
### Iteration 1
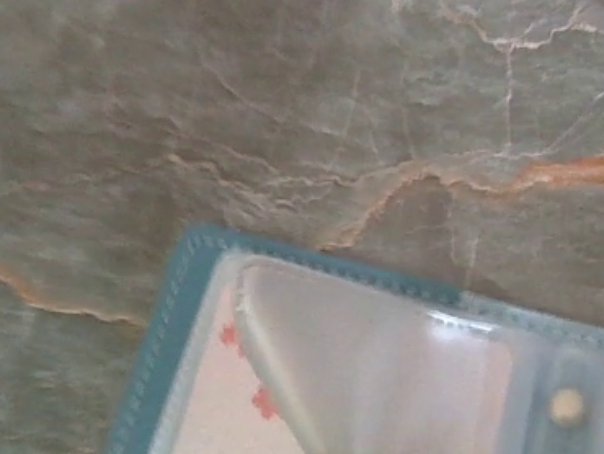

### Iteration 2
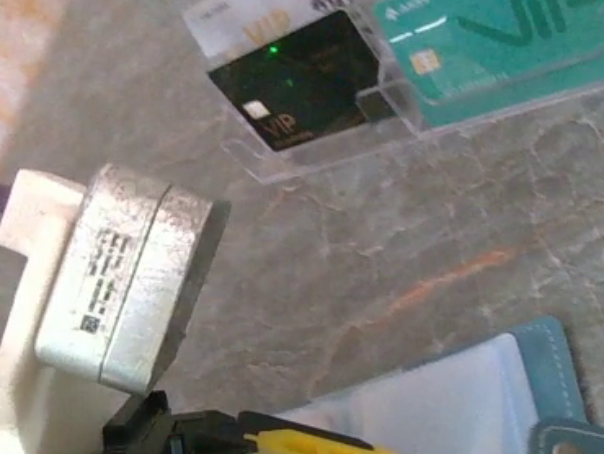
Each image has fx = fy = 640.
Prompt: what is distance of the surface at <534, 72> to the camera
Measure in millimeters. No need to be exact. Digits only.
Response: 227

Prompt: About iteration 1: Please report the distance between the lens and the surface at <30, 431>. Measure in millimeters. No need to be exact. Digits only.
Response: 135

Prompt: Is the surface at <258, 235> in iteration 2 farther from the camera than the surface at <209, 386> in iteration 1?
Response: yes

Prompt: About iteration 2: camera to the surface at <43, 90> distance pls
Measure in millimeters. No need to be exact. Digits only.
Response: 679

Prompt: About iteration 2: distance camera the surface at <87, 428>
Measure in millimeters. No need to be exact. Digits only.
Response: 156

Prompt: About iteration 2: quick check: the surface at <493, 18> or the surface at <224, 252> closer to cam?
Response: surface at <493, 18>

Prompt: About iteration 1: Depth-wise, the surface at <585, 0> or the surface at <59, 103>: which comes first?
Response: surface at <585, 0>

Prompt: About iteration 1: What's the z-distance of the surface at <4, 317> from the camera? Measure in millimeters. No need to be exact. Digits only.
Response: 145

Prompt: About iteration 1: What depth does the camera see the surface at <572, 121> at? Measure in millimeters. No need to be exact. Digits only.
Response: 123

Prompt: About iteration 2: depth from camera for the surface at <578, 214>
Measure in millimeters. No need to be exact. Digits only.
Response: 205

